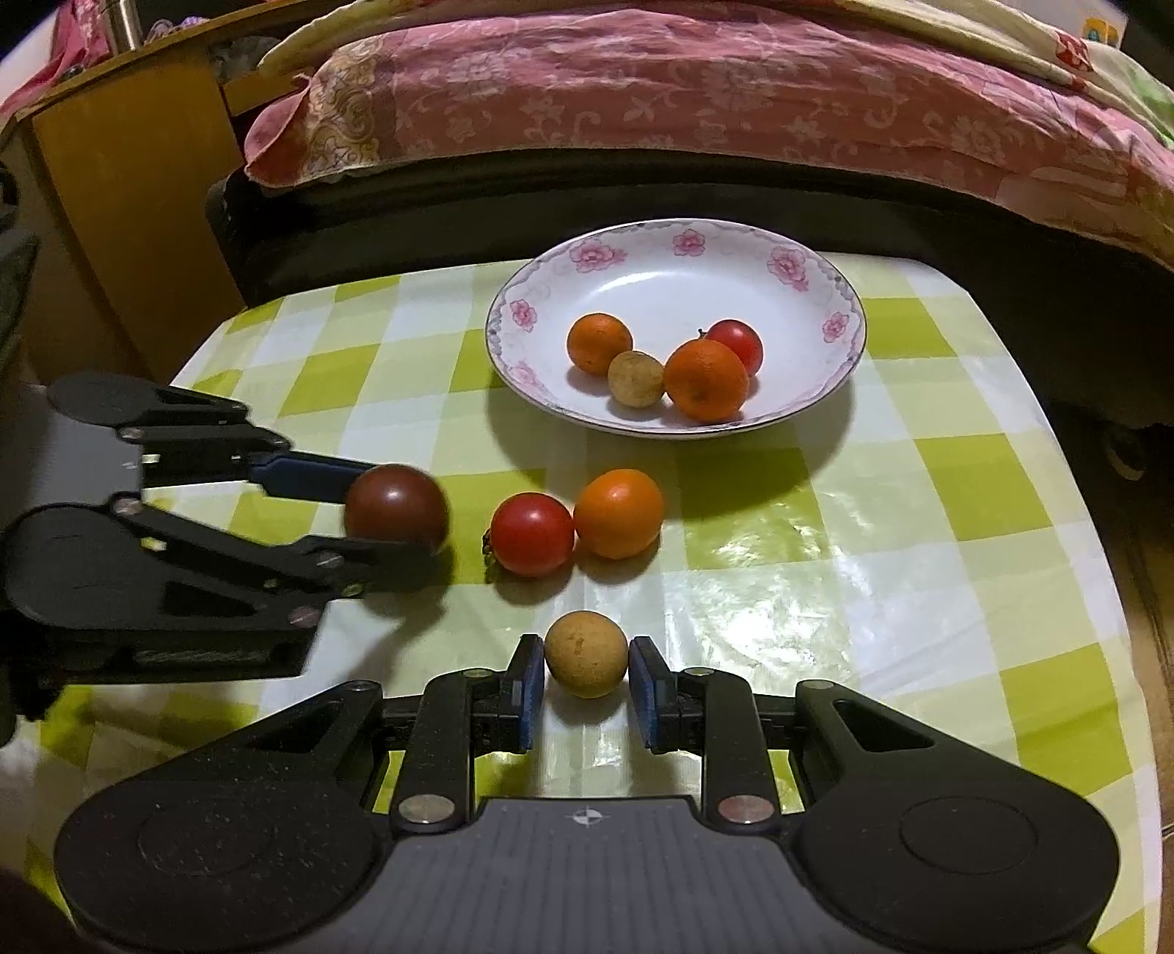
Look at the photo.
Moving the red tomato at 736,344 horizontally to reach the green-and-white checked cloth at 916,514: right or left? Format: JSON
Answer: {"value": "right"}
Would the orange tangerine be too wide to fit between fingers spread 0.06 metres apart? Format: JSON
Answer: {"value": false}
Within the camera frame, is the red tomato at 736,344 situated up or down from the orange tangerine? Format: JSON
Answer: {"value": "up"}
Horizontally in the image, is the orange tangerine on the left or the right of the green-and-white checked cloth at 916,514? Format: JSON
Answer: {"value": "left"}
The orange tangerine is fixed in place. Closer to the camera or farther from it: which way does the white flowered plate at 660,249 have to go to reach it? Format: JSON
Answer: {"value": "closer"}
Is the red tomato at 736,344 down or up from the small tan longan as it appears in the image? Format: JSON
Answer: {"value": "up"}
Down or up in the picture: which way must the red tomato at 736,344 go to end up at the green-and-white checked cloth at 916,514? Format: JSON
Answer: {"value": "down"}
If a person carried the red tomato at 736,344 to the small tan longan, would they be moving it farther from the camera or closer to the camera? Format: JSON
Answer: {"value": "closer"}
